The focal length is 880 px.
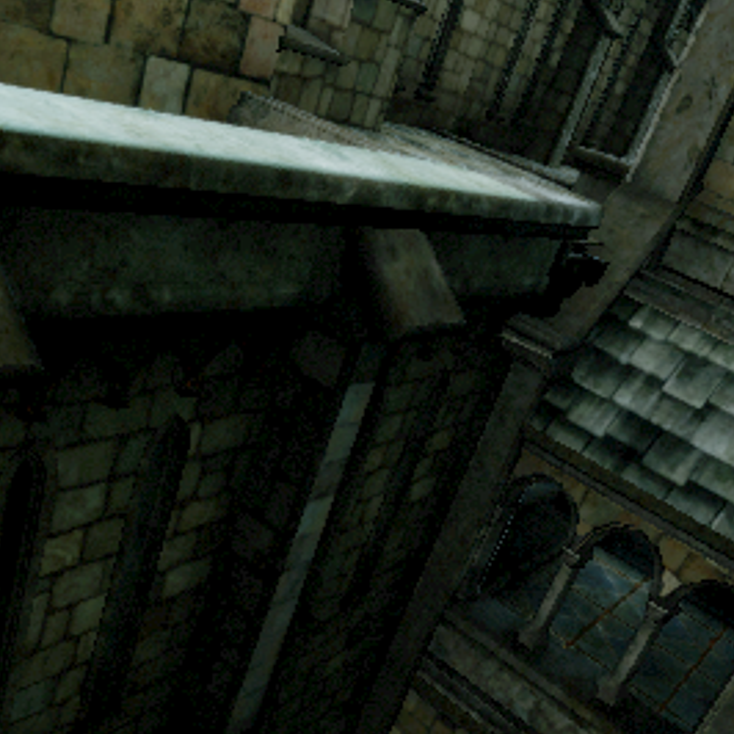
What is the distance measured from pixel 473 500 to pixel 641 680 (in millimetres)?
4175

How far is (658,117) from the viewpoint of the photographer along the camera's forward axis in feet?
29.5

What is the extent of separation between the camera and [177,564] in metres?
6.04

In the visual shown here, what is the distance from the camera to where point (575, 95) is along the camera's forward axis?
16.6 meters

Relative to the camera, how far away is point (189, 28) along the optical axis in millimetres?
8620

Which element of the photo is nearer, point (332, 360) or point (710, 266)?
point (332, 360)

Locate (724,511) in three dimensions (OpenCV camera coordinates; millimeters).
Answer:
(3183, 1327, 7830)

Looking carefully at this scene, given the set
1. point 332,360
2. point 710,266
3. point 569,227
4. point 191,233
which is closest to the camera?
point 191,233

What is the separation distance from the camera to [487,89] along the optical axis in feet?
50.3

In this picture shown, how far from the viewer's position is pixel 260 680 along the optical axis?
6835mm

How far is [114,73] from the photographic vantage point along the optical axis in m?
8.19

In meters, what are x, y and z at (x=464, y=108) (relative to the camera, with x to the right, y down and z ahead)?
(1.59, -4.12, 15.07)

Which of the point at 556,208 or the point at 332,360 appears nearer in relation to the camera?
the point at 332,360

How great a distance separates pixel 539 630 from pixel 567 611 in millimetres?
3134

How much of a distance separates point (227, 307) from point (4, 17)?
3.94 m

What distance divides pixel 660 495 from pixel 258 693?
4029 mm

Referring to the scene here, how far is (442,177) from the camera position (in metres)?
6.31

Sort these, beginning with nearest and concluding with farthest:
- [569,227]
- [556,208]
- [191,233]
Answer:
[191,233], [556,208], [569,227]

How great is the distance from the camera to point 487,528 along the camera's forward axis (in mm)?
9456

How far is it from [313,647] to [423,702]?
2.24m

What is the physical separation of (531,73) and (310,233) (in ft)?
40.1

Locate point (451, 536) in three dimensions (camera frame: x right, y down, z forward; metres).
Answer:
(0.89, 1.85, 9.28)

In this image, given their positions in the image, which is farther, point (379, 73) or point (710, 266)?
point (379, 73)
